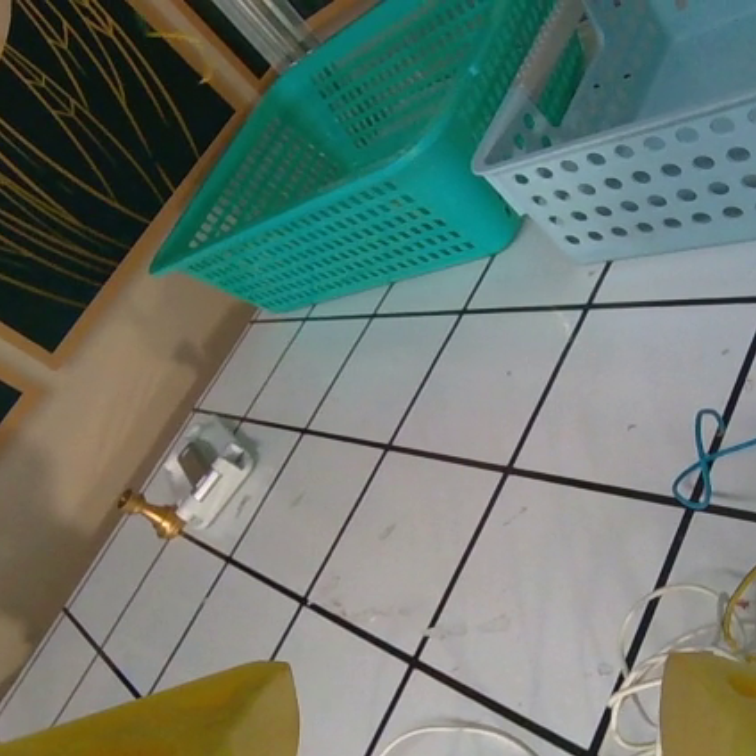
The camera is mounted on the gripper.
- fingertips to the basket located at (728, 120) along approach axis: 0.222 meters
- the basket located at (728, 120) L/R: right
